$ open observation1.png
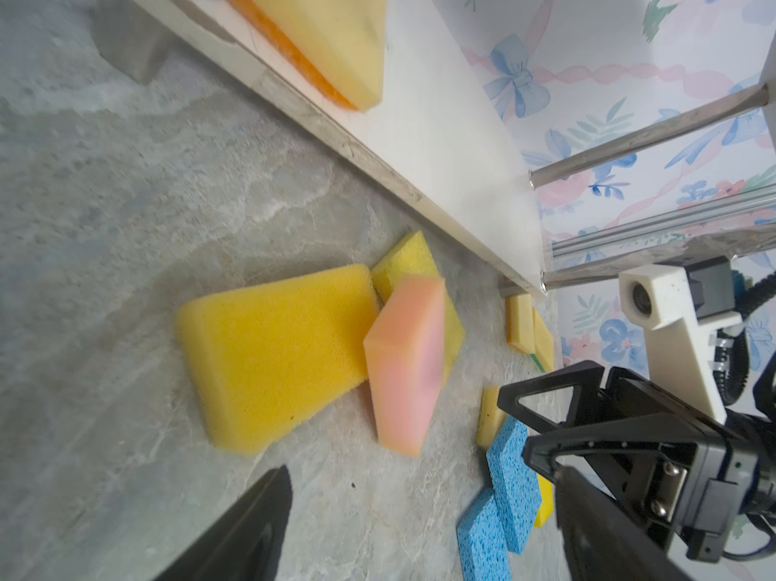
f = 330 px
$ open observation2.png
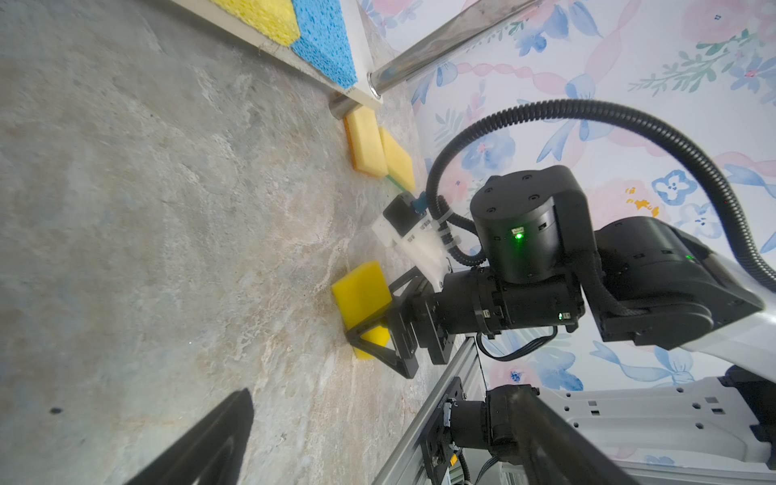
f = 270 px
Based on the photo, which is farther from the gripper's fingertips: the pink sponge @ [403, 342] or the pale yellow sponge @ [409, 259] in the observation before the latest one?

pale yellow sponge

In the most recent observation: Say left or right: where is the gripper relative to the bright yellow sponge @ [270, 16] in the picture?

right

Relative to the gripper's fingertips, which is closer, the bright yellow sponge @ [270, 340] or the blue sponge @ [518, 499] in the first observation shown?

bright yellow sponge

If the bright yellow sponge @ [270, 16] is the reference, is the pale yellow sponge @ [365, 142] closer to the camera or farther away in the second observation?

farther

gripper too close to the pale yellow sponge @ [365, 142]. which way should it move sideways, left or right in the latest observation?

right

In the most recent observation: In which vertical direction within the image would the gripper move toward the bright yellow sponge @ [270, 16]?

up

